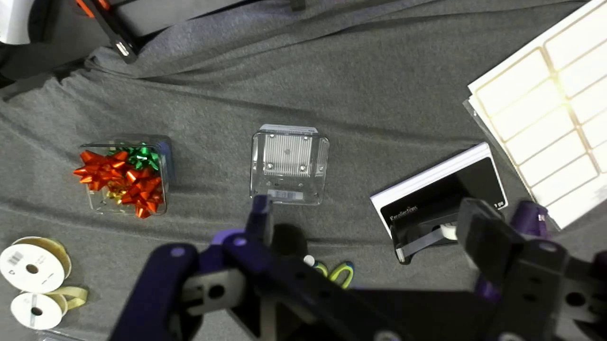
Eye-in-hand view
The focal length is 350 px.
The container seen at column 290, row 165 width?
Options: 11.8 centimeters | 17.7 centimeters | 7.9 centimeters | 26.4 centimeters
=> 11.8 centimeters
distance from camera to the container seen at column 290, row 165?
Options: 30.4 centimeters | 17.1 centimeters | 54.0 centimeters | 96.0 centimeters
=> 54.0 centimeters
